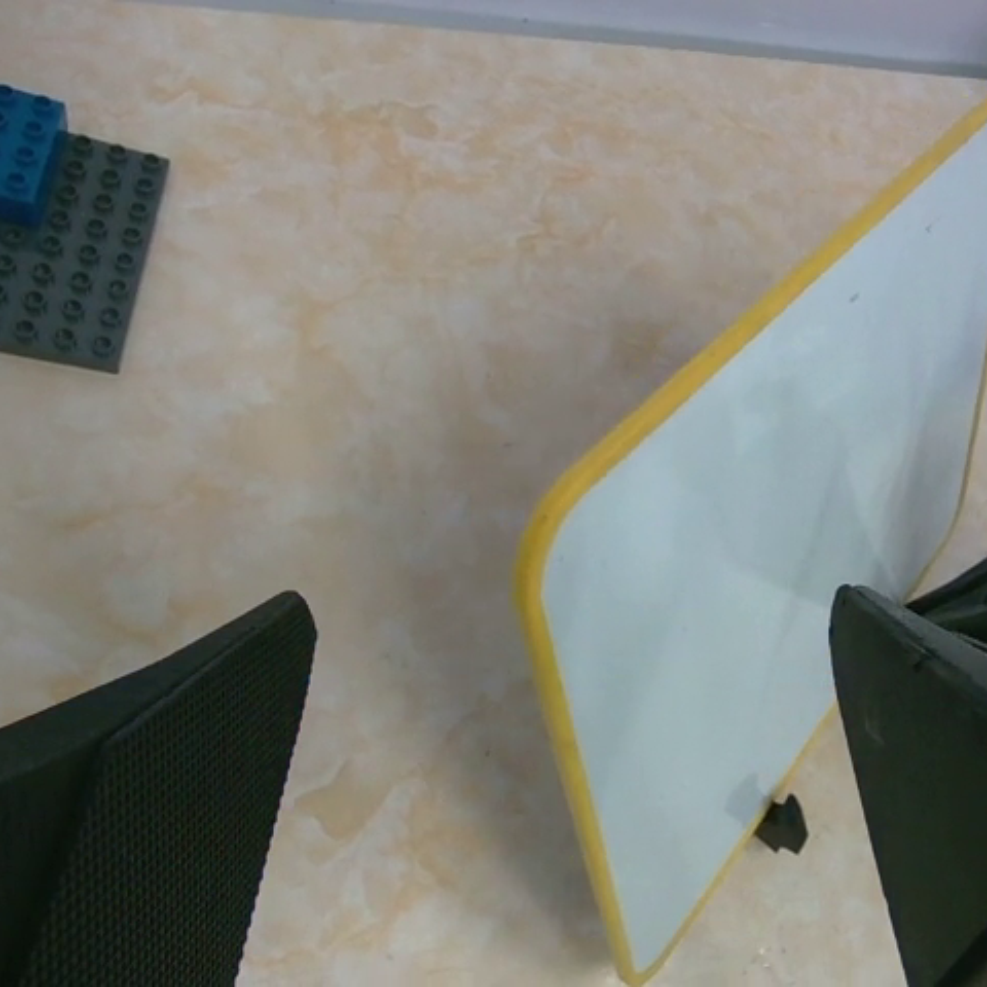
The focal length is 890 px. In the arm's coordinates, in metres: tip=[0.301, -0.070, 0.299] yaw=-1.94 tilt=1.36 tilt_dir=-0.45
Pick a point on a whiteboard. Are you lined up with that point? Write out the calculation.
Whiteboard: at (765, 492)
Going straight down, the gripper lands at: (336, 815)
Gap right in the picture ≈ 0.109 m
Gap up in the picture ≈ 0.090 m
Picture right, in the arm's axes = (cos(yaw), sin(yaw)) = (cos(-1.94), sin(-1.94)) = (-0.361, -0.933)
Picture up, in the arm's axes = (-sin(yaw), cos(yaw)) = (0.933, -0.361)
Move = gap right × picture right + gap up × picture up = 0.109 × (-0.361, -0.933) + 0.090 × (0.933, -0.361) = (0.045, -0.134) m
Goal = tip + move = (0.301, -0.070) + (0.045, -0.134) = (0.346, -0.204) m
Distance to move = √(0.045² + (-0.134)²) = 0.141 m
Lined up (within 0.02 m)? 0.141 ≥ 0.02, so no
